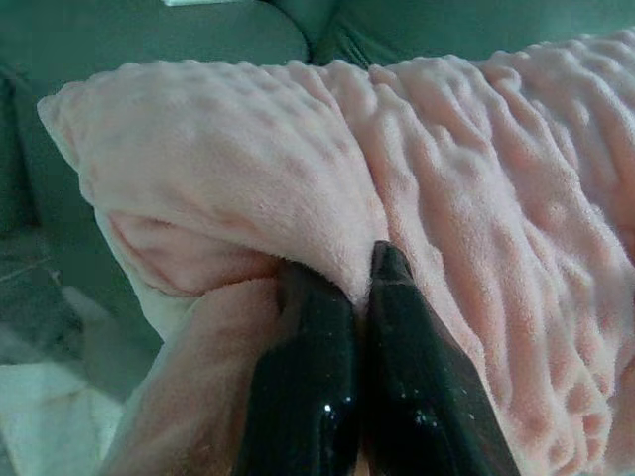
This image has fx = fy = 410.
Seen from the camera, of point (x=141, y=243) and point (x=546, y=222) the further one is point (x=546, y=222).
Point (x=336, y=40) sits 84.4 cm from the camera.
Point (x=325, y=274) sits 7.7 cm from the camera.
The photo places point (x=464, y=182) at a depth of 12.1 cm.
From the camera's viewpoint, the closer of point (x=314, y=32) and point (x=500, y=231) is point (x=500, y=231).
